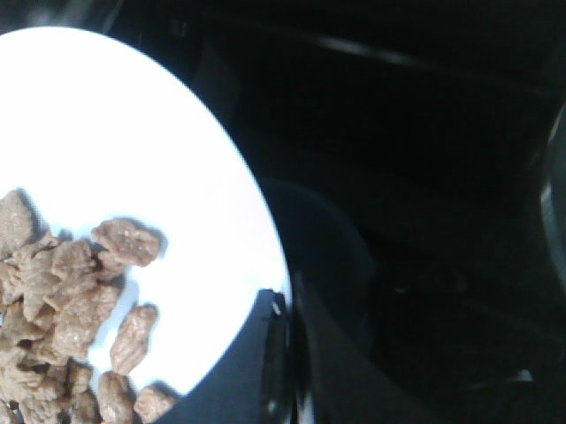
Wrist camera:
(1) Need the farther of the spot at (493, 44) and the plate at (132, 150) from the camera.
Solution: the spot at (493, 44)
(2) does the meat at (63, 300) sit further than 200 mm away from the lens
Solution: no
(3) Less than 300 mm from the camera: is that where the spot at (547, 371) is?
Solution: yes
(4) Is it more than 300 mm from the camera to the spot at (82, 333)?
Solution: no
